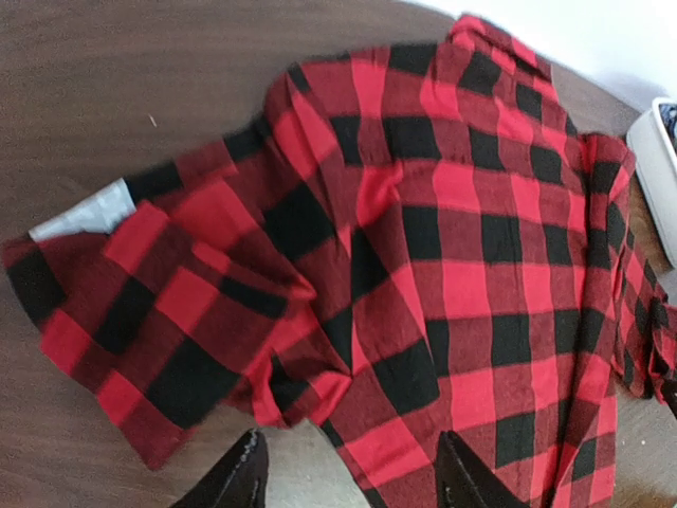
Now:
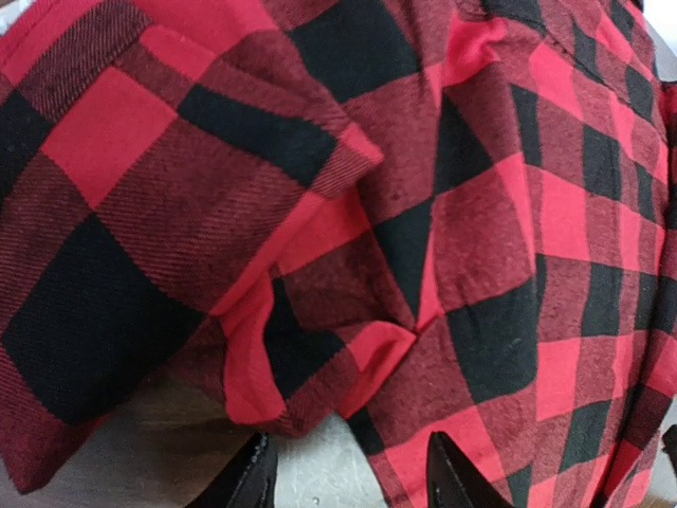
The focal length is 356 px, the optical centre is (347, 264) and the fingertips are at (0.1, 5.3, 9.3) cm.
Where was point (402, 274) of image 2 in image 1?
[338, 348]
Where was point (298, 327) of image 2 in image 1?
[286, 376]
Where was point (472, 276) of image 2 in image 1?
[383, 342]
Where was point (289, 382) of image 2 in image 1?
[283, 404]
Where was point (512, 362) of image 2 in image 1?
[417, 389]
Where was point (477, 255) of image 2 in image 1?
[384, 330]
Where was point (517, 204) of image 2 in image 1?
[407, 298]
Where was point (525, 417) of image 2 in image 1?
[435, 423]
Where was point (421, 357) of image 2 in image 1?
[359, 389]
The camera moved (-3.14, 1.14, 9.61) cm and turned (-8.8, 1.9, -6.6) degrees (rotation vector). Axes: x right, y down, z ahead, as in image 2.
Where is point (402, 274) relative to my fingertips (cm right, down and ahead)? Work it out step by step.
In image 1: (338, 348)
Lens distortion: small
With the camera's turn undone = (338, 348) rotated by (8.8, -1.9, 6.6) degrees = (320, 290)
Parallax in x = 320 − 402 = -82 px
Pixels from centre = 320 − 347 = -27 px
Depth = (focal length × move right − pixels from centre × move ahead) ÷ parallax = (356 × (-3.14) − (-27) × 9.61) ÷ (-82) = (-1117.84 − (-259.47)) ÷ (-82) = -858.37 ÷ (-82) = 10.5 cm
Right of the camera = (x − centre x) × depth ÷ focal length = (402 − 347) × 10.5 ÷ 356 = 1.6 cm
Down from the camera = (y − centre y) × depth ÷ focal length = (274 − 264) × 10.5 ÷ 356 = 0.3 cm
Offset = (right, down, depth) − fingertips = (1.6, 0.3, 10.5) − (0.1, 5.3, 9.3) = (1.5, -5.0, 1.2) cm
Between the fingers? no
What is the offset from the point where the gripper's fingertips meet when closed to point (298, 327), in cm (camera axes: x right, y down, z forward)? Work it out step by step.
In image 1: (286, 376)
Lens distortion: too large to triangulate
Depth ≈ 10.3 cm
Right of the camera = (x − centre x) × depth ÷ focal length = (298 − 347) × 10.3 ÷ 356 = -1.4 cm
Down from the camera = (y − centre y) × depth ÷ focal length = (327 − 264) × 10.3 ÷ 356 = 1.8 cm
Offset = (right, down, depth) − fingertips = (-1.4, 1.8, 10.3) − (0.1, 5.3, 9.3) = (-1.5, -3.5, 1.0) cm
Between the fingers? no
